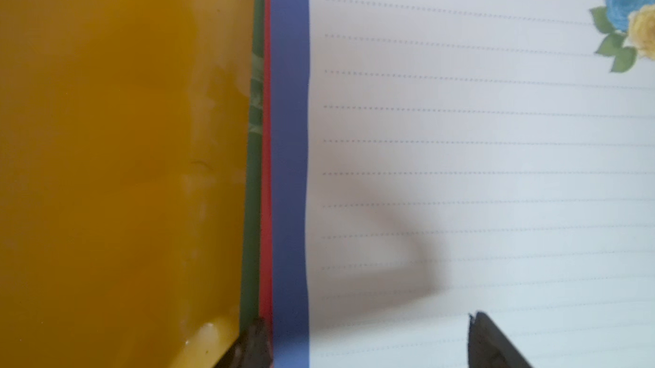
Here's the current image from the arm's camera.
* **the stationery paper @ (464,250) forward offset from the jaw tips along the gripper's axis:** 16 mm
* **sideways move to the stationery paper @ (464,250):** right 31 mm
